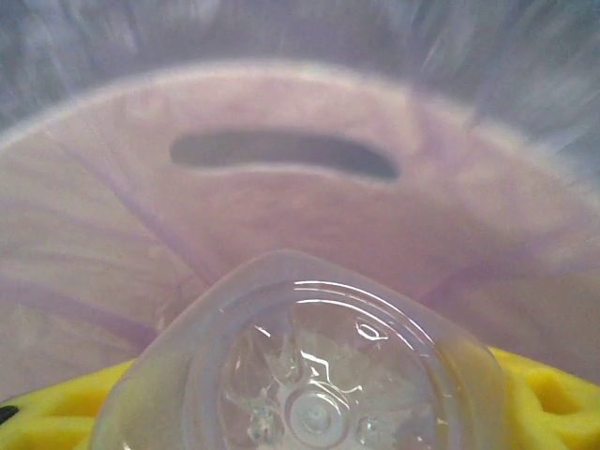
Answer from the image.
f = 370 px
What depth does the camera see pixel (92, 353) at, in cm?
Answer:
20.5 cm
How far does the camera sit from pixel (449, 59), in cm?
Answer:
7.5 cm
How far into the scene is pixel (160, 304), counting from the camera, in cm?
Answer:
23.4 cm
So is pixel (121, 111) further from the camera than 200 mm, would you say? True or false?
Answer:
false
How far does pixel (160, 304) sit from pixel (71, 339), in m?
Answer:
0.054 m
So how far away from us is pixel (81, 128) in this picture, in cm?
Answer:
11.9 cm
